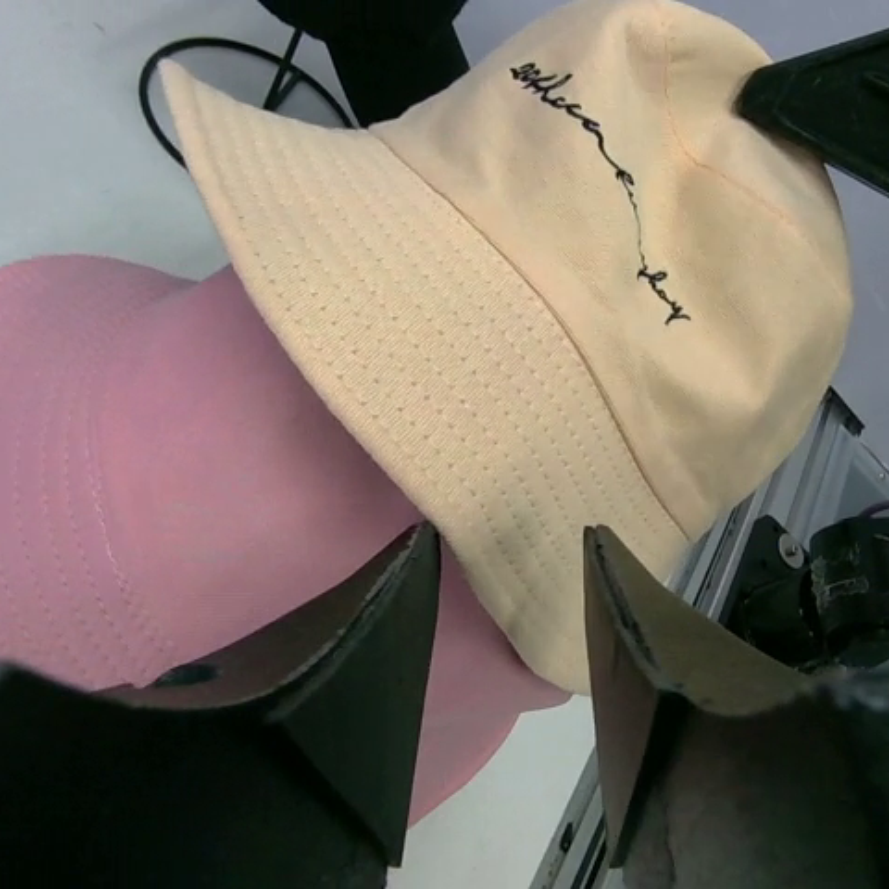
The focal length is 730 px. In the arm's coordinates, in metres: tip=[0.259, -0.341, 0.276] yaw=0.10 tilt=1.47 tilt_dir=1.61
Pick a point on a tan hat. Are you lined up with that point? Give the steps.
Tan hat: pixel (562, 287)
Going straight down, the gripper lands at: (475, 564)
Gap right in the picture: about 0.004 m
Gap up in the picture: about 0.064 m
Picture right, in the arm's axes = (cos(yaw), sin(yaw)) = (cos(0.10), sin(0.10)) = (0.995, 0.100)
Picture up, in the arm's axes = (-sin(yaw), cos(yaw)) = (-0.100, 0.995)
Move = gap right * picture right + gap up * picture up = 0.004 * (0.995, 0.100) + 0.064 * (-0.100, 0.995) = (-0.002, 0.064) m
New position = tip + move = (0.259, -0.341) + (-0.002, 0.064) = (0.257, -0.277) m
Distance to move = sqrt((-0.002)^2 + 0.064^2) = 0.064 m
Lined up (within 0.02 m)? 0.064 >= 0.02, so no
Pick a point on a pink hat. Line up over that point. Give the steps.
Pink hat: pixel (158, 489)
Going straight down, the gripper lands at: (475, 564)
Gap right in the picture: about -0.065 m
Gap up in the picture: about 0.020 m
Picture right, in the arm's axes = (cos(yaw), sin(yaw)) = (cos(0.10), sin(0.10)) = (0.995, 0.100)
Picture up, in the arm's axes = (-sin(yaw), cos(yaw)) = (-0.100, 0.995)
Move = gap right * picture right + gap up * picture up = -0.065 * (0.995, 0.100) + 0.020 * (-0.100, 0.995) = (-0.067, 0.013) m
New position = tip + move = (0.259, -0.341) + (-0.067, 0.013) = (0.192, -0.328) m
Distance to move = sqrt((-0.067)^2 + 0.013^2) = 0.068 m
Lined up before moving (within 0.02 m)? 0.068 >= 0.02, so no
